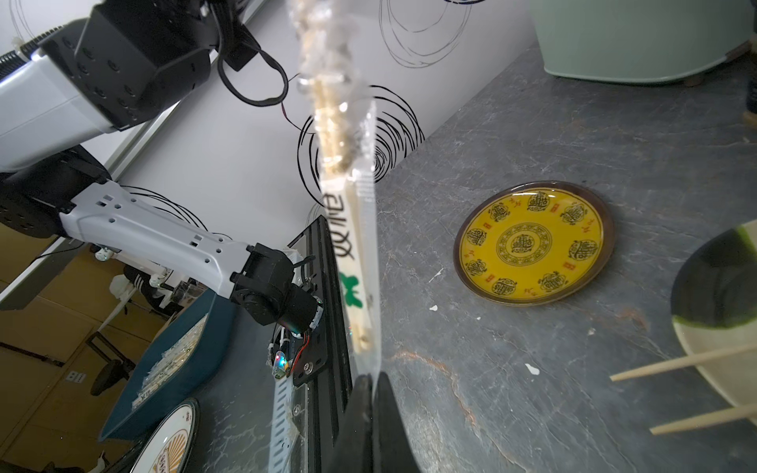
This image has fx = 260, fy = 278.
**Question:** How far is the yellow plate at pixel (534, 240) from the end of the gripper fingers? Answer in a sentence.
**Answer:** I estimate 265 mm.

